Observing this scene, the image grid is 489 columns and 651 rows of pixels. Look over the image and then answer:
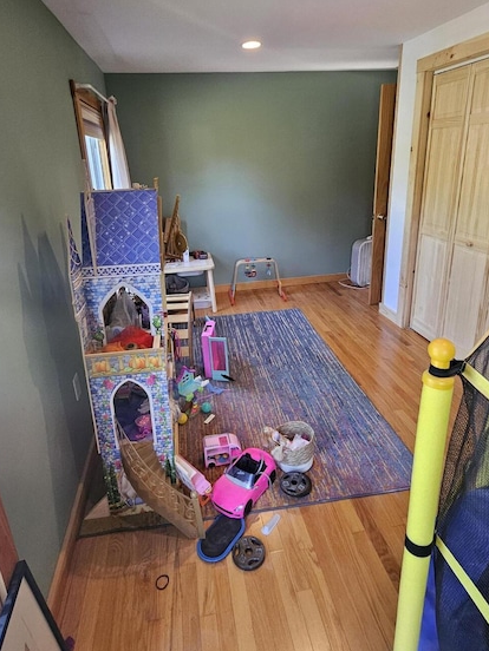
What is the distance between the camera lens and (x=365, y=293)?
474 centimetres

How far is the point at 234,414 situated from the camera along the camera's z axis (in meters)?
2.65

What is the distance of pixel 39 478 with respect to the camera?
1534 millimetres

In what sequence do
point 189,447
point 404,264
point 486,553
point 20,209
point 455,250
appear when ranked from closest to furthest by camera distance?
point 486,553 < point 20,209 < point 189,447 < point 455,250 < point 404,264

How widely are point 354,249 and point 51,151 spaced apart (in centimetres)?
365

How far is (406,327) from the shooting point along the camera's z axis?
378 centimetres

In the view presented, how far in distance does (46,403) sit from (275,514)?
1.13 meters

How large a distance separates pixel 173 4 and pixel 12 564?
8.33 feet

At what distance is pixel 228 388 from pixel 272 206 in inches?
100

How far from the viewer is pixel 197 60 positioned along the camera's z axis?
342 centimetres

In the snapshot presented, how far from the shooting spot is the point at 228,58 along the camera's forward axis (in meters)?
3.37

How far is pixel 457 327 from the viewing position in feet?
10.2

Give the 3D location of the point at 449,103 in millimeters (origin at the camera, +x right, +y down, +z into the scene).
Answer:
(1486, -1633, 2869)

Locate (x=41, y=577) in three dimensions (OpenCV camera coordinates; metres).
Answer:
(-0.72, 0.88, 1.50)

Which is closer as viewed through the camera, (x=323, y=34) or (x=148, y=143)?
(x=323, y=34)

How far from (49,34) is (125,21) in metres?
0.50

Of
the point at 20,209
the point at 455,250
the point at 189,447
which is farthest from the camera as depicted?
the point at 455,250

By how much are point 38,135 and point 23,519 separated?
5.26ft

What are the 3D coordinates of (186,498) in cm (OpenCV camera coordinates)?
(-26, 74, 184)

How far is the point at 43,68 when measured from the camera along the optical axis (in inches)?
75.5

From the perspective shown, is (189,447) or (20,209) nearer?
(20,209)

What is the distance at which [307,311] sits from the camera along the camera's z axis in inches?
167

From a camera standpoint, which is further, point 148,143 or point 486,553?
point 148,143
